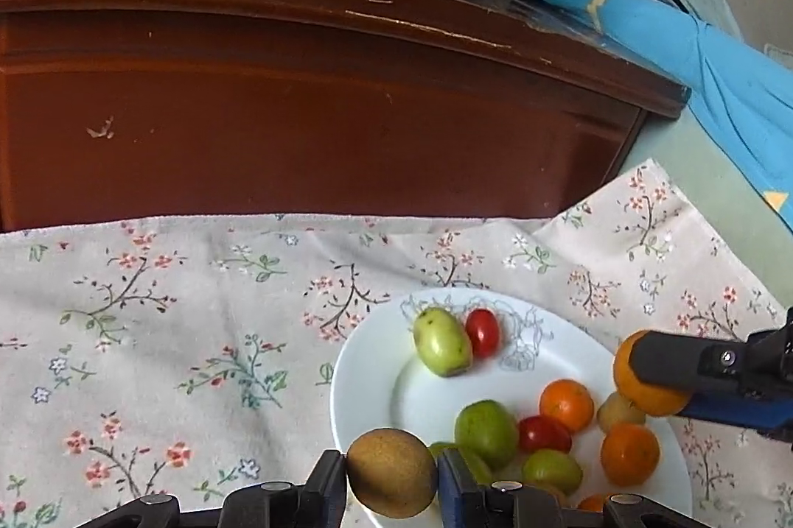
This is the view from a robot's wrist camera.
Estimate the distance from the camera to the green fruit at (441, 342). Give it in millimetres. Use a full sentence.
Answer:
Measured from the camera, the green fruit at (441, 342) is 269 mm away.
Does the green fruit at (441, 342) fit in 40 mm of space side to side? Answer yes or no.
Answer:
Yes
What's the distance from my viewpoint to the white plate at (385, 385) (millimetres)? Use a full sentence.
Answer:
The camera depth at the white plate at (385, 385) is 260 mm.
